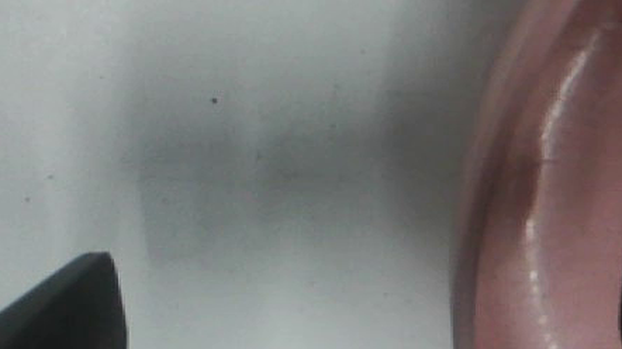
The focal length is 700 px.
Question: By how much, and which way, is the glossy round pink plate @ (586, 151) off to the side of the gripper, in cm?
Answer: About 4.3 centimeters right.

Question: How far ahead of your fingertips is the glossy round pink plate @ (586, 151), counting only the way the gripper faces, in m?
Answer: Something like 0.018 meters.

